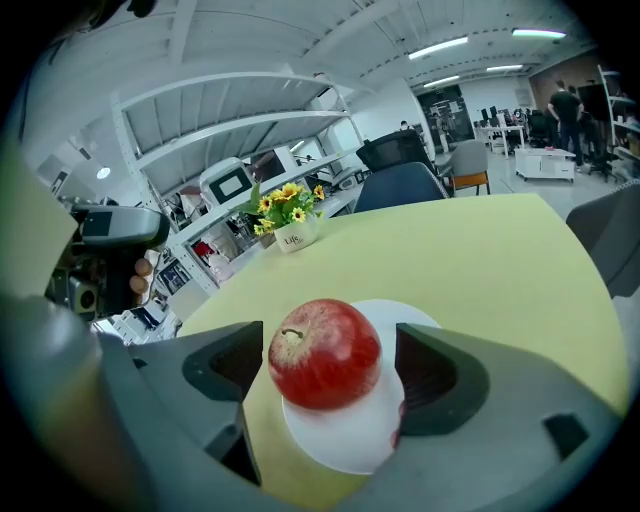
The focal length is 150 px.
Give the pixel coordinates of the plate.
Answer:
(350, 440)

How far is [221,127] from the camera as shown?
0.60 metres

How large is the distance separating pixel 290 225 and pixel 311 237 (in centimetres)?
6.5

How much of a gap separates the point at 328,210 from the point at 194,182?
116.2cm

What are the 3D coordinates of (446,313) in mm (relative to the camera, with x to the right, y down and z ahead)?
(120, 62, 117)

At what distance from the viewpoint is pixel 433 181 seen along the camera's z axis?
1.532 feet

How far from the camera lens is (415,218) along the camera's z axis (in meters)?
0.28

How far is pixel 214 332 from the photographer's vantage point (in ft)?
0.19

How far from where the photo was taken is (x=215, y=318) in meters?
0.31

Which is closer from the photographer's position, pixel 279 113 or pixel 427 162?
pixel 427 162

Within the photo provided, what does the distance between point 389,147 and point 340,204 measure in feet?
2.01

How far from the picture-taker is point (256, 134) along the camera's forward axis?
3.127 feet

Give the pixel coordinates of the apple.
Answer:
(325, 353)

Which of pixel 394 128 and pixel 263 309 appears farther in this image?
pixel 394 128

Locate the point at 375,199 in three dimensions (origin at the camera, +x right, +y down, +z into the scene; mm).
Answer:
(233, -233, 646)

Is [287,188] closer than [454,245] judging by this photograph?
No

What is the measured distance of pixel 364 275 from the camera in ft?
0.72

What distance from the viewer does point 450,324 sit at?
10.7cm

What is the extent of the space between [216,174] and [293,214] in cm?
76.1
